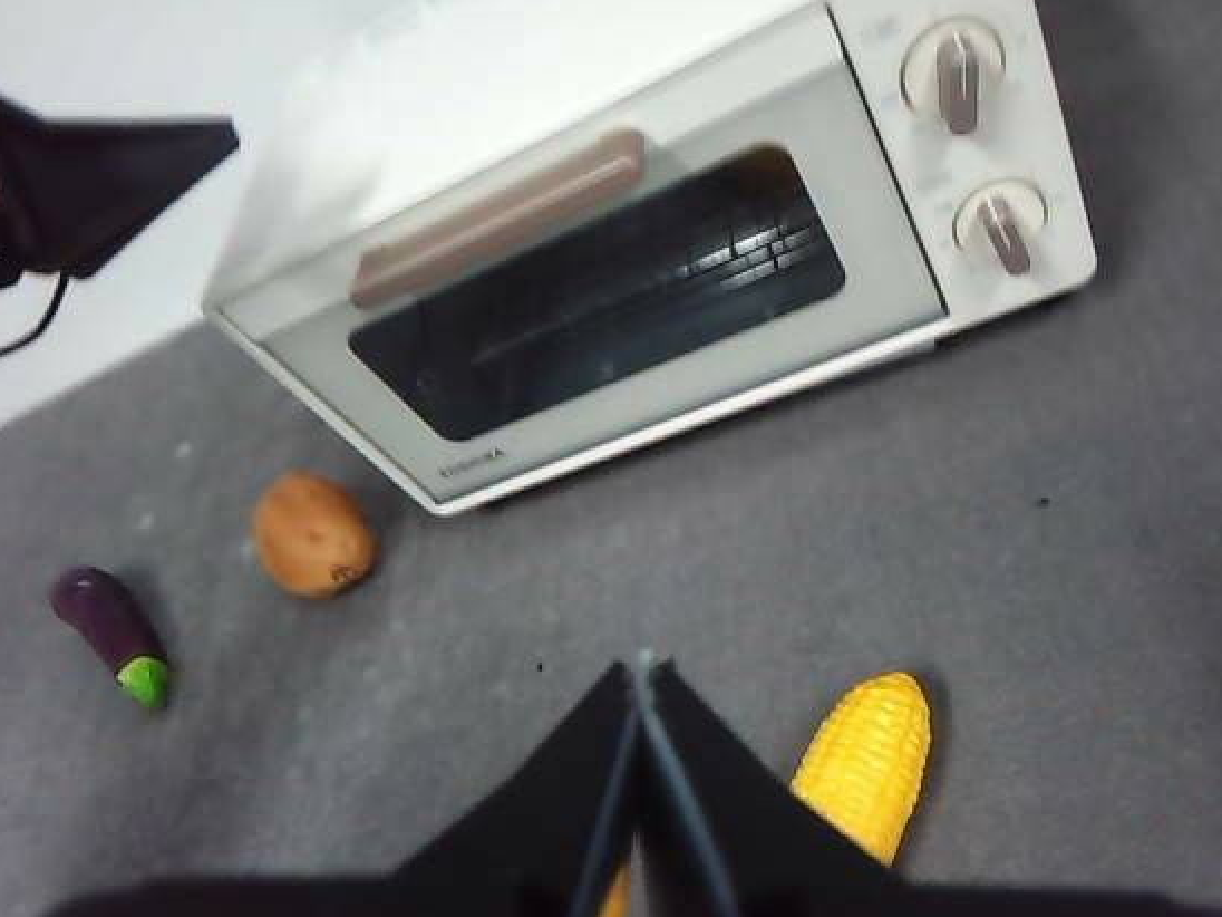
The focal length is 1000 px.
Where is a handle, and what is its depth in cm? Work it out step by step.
Pixel: (565, 190)
Edges: (351, 293), (643, 149)
Size in pixels = √((643 − 351)² + (293 − 149)²) = 326 px
Real size ≈ 13.2 cm
Distance from the camera = focal length × real size / size in pixels = 1000 × 13.2 / 326 = 40.5 cm
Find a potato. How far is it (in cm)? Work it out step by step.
Pixel: (315, 543)
Edges: (261, 560), (357, 508)
Size in pixels = √((357 − 261)² + (560 − 508)²) = 109 px
Real size ≈ 6.3 cm
Distance from the camera = focal length × real size / size in pixels = 1000 × 6.3 / 109 = 57.8 cm
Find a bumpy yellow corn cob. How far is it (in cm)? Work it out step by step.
Pixel: (861, 766)
Edges: (819, 730), (919, 780)
Size in pixels = √((919 − 819)² + (780 − 730)²) = 112 px
Real size ≈ 3.8 cm
Distance from the camera = focal length × real size / size in pixels = 1000 × 3.8 / 112 = 33.9 cm
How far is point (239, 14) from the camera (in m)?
0.751
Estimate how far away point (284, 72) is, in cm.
78.6
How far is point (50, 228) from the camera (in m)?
0.374
